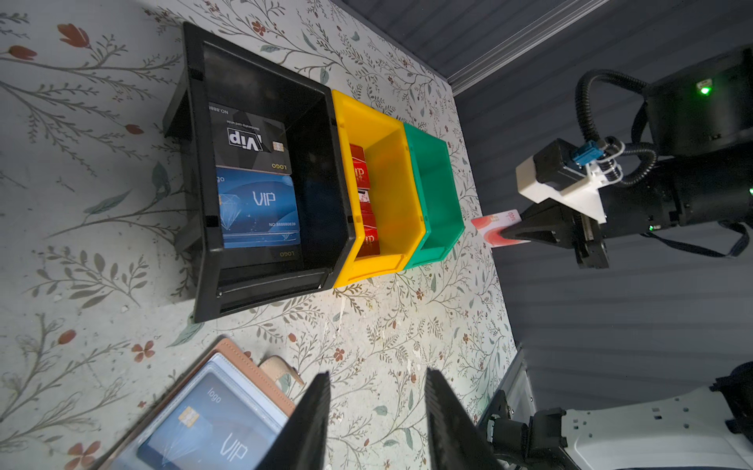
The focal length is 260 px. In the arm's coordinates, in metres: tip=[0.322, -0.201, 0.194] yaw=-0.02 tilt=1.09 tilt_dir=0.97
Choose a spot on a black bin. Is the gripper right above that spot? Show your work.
Black bin: pixel (231, 77)
Going straight down, the gripper lands at: (217, 363)
Error right in the picture: about -0.046 m (as if seen from straight overhead; perspective puts the point's pixel right of the landing spot)
Error up in the picture: about 0.194 m
Picture right, in the arm's axes = (cos(yaw), sin(yaw)) = (cos(-0.02), sin(-0.02)) = (1.000, -0.020)
Picture up, in the arm's axes = (-sin(yaw), cos(yaw)) = (0.020, 1.000)
Move = error right * picture right + error up * picture up = -0.046 * (1.000, -0.020) + 0.194 * (0.020, 1.000) = (-0.042, 0.195) m
Goal = tip + move = (0.322, -0.201) + (-0.042, 0.195) = (0.280, -0.006) m
Length of the move = sqrt((-0.042)^2 + 0.195^2) = 0.199 m
Lined up (within 0.02 m)? 0.199 >= 0.02, so no
